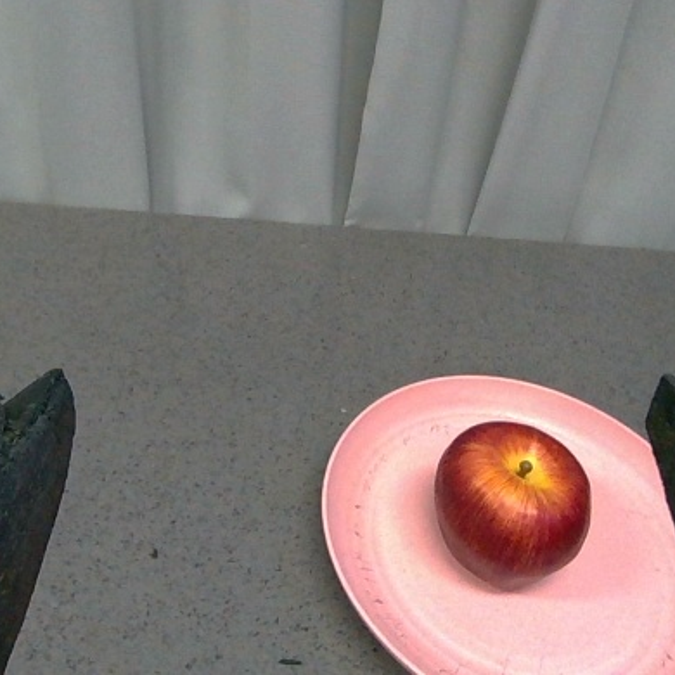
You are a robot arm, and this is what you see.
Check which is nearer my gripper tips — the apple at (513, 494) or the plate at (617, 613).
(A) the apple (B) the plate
A
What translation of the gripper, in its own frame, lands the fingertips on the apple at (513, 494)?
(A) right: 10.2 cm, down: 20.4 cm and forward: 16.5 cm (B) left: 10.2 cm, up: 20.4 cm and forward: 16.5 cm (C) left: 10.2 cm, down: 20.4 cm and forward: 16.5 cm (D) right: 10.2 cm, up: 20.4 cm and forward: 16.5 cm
A
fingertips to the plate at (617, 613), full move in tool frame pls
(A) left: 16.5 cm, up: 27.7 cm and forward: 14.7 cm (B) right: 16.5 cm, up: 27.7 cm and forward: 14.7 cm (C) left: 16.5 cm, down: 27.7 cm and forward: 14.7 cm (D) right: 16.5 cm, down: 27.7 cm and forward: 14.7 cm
D
